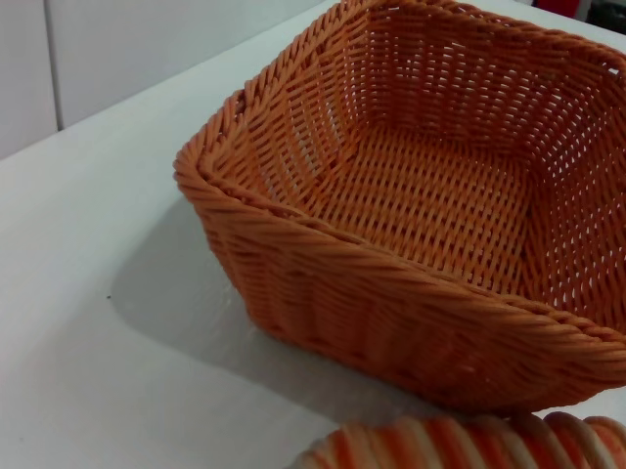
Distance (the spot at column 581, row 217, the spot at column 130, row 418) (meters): 0.260
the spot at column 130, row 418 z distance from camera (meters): 0.242
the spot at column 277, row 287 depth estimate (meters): 0.239
